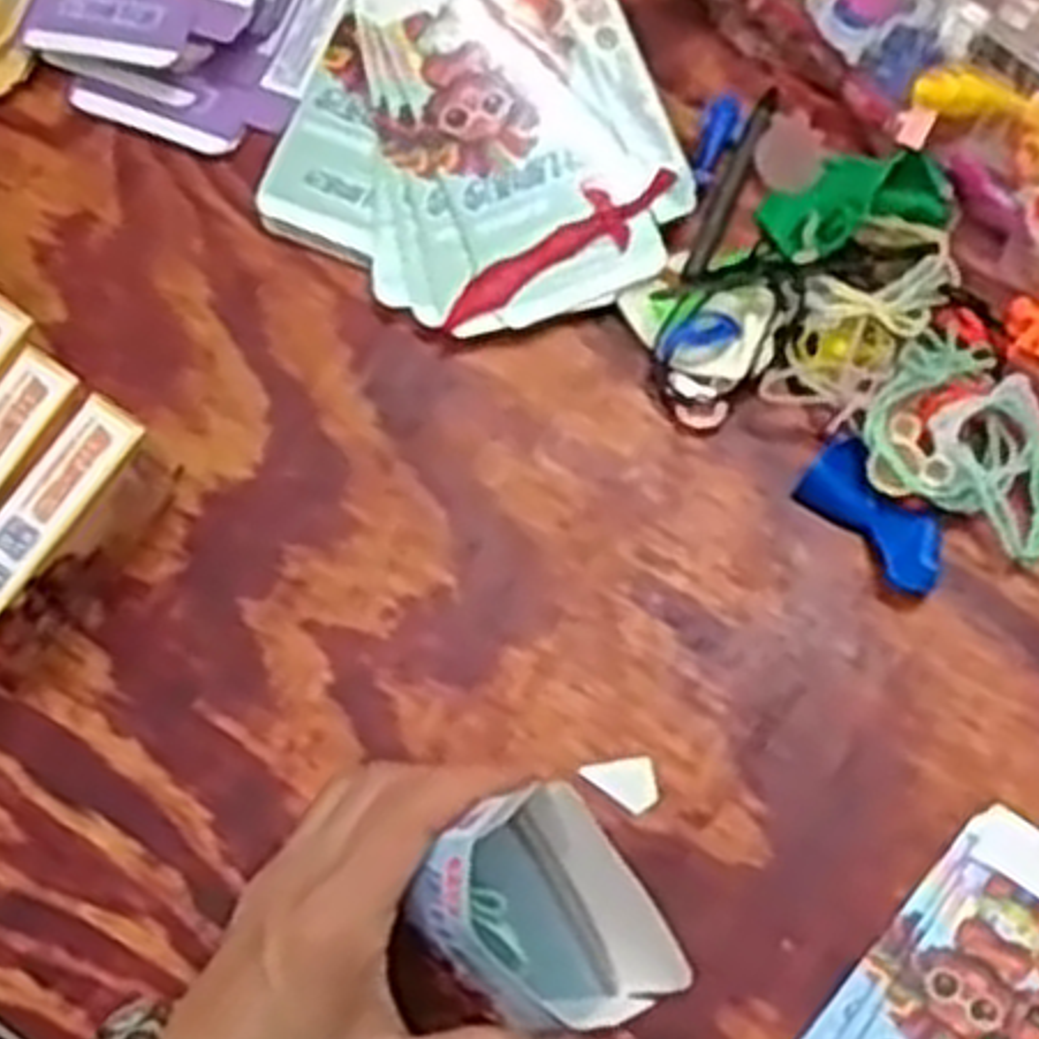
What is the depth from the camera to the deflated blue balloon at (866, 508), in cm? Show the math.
Opposite edges: (812, 460), (938, 579)
Physical size parallel to the image plane ≈ 6.0 cm
Size in pixels = √((938 - 812)² + (579 - 460)²) = 173 px
Focal length ≈ 1700 px
Distance from the camera = focal length × physical size / size in pixels = 1700 × 6.0 / 173 = 59.0 cm
